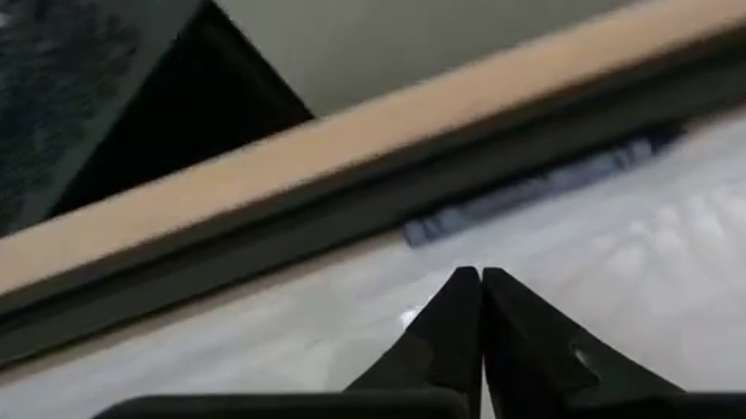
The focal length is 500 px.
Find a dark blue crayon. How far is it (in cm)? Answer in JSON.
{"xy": [545, 190], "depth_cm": 17.0}
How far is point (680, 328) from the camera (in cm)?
15.3
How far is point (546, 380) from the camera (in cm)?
6.2
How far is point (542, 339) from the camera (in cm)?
7.3
